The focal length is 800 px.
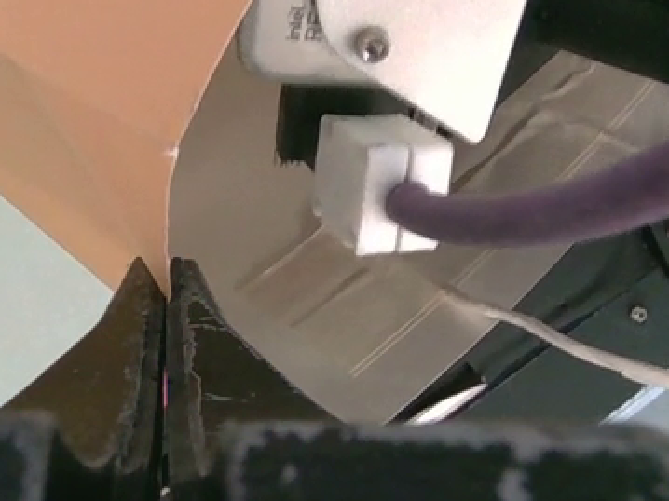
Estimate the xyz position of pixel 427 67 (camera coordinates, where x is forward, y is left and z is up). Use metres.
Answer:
(0.134, -0.015, 0.030)

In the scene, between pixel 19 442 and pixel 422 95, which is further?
pixel 422 95

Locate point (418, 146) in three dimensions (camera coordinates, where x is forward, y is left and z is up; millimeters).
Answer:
(129, -12, 16)

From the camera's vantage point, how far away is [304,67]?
133 millimetres

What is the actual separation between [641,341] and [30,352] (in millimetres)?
354

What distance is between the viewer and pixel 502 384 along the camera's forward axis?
1.589 feet

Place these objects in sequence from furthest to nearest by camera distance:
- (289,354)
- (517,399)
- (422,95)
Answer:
(517,399), (289,354), (422,95)

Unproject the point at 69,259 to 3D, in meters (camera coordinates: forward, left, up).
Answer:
(0.377, 0.129, -0.005)

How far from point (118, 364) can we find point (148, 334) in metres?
0.012

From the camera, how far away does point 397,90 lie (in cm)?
13.6

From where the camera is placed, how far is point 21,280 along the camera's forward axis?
369 mm

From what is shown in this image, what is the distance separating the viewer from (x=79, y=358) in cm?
9.3

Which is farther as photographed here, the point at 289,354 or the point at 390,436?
the point at 289,354

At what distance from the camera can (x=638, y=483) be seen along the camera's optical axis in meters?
0.036

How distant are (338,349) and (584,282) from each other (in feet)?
0.946

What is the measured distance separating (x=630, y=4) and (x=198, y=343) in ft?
0.420

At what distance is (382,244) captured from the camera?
0.131 metres

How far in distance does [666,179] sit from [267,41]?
0.214 ft

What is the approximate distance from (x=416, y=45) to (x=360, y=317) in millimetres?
136

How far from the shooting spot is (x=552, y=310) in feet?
1.630

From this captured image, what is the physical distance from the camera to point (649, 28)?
7.09 inches

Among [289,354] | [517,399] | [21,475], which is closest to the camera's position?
[21,475]
